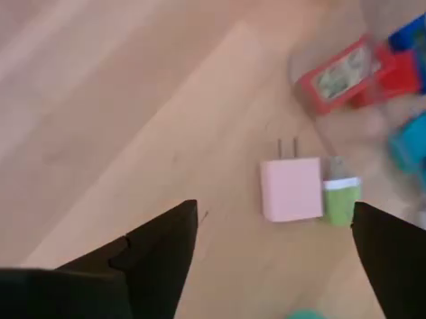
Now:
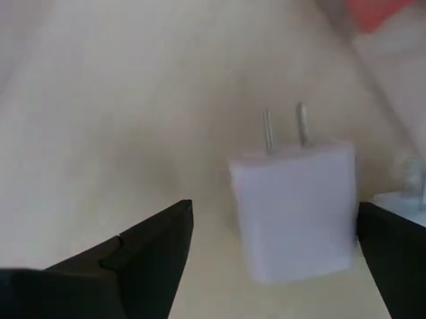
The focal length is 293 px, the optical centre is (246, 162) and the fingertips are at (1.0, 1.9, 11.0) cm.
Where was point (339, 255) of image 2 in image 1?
[316, 208]
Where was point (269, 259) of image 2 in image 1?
[279, 209]
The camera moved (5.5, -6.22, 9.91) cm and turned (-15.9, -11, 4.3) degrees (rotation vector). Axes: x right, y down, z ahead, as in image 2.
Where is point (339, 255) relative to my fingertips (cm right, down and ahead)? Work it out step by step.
In image 1: (316, 208)
Lens distortion: small
Without the rotation = (316, 208) rotated by (15.9, 11, -4.3) degrees = (380, 118)
Parallax in y = 118 − 255 = -137 px
Pixels from centre = 118 − 162 = -44 px
Depth = (focal length × move down − pixels from centre × move ahead) ÷ parallax = (293 × (-6.22) − (-44) × 9.91) ÷ (-137) = (-1822.46 − (-436.04)) ÷ (-137) = -1386.42 ÷ (-137) = 10.1 cm
Right of the camera = (x − centre x) × depth ÷ focal length = (339 − 246) × 10.1 ÷ 293 = 3.2 cm
Down from the camera = (y − centre y) × depth ÷ focal length = (255 − 162) × 10.1 ÷ 293 = 3.2 cm
From the fingertips = (right, down, depth) − fingertips = (3.2, 3.2, 10.1) − (1.0, 1.9, 11.0) = (2.2, 1.3, -0.9) cm
Is that point where the fingertips would close? maybe
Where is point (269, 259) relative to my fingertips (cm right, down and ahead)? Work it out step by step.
In image 1: (279, 209)
Lens distortion: small
Without the rotation = (279, 209) rotated by (15.9, 11, -4.3) degrees = (338, 122)
Parallax in y = 122 − 259 = -137 px
Pixels from centre = 122 − 162 = -40 px
Depth = (focal length × move down − pixels from centre × move ahead) ÷ parallax = (293 × (-6.22) − (-40) × 9.91) ÷ (-137) = (-1822.46 − (-396.4)) ÷ (-137) = -1426.06 ÷ (-137) = 10.4 cm
Right of the camera = (x − centre x) × depth ÷ focal length = (269 − 246) × 10.4 ÷ 293 = 0.8 cm
Down from the camera = (y − centre y) × depth ÷ focal length = (259 − 162) × 10.4 ÷ 293 = 3.4 cm
From the fingertips = (right, down, depth) − fingertips = (0.8, 3.4, 10.4) − (1.0, 1.9, 11.0) = (-0.2, 1.5, -0.6) cm
Is that point where the fingertips would close? maybe
